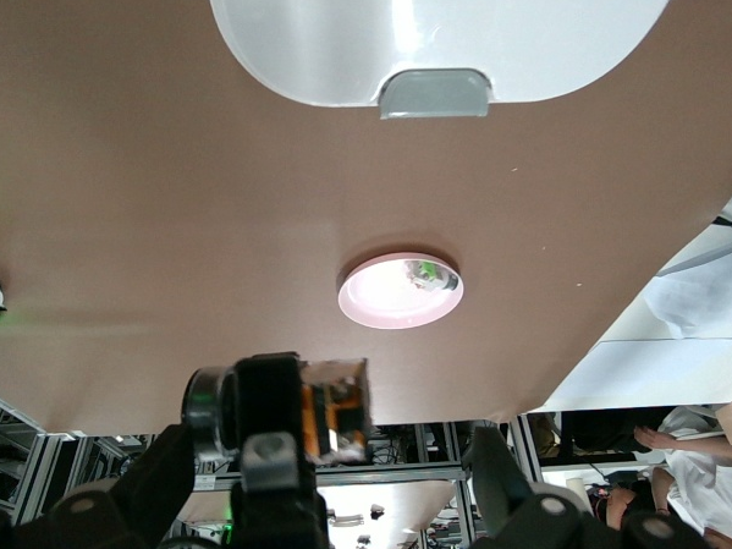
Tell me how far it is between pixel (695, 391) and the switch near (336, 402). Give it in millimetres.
Close to 1369 mm.
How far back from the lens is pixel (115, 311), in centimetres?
Maybe 71.6 cm.
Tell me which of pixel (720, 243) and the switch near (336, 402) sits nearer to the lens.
The switch near (336, 402) is closest.
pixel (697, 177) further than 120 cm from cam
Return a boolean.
false
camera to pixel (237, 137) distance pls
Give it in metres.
0.472 m.
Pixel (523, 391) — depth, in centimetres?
Maybe 109.4 cm.
